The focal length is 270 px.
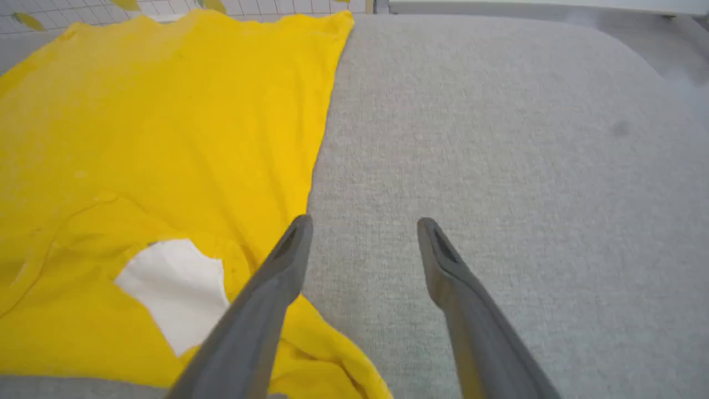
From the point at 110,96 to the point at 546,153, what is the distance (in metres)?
0.357

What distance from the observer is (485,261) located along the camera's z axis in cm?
15.6

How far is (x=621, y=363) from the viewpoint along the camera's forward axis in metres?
0.131

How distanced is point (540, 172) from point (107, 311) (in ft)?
0.907

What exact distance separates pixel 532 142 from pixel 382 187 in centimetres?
12.1

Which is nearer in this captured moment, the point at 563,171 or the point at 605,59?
the point at 563,171

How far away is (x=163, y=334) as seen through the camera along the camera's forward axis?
137mm

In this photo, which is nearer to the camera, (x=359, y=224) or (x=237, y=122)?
(x=359, y=224)

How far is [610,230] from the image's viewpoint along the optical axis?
0.550ft

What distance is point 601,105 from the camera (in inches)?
8.99

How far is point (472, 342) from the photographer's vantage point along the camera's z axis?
2.47 inches

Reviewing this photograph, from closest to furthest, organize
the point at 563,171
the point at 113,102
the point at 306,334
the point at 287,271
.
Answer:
the point at 287,271 < the point at 306,334 < the point at 563,171 < the point at 113,102

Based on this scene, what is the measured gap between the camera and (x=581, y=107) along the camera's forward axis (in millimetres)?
225

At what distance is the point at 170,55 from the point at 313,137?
190 millimetres

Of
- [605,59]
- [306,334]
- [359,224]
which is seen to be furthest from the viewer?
[605,59]

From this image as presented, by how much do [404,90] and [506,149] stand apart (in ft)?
0.308

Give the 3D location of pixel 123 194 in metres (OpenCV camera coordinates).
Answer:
(-0.152, -0.003, 0.175)

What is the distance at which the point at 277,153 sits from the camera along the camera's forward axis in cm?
19.2

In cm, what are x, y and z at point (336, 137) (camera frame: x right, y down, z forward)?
(-1.3, -4.6, 20.1)

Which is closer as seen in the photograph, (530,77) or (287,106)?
(287,106)

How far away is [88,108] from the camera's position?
0.720 feet

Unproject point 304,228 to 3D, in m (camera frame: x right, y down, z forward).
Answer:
(-0.018, 0.011, 0.099)
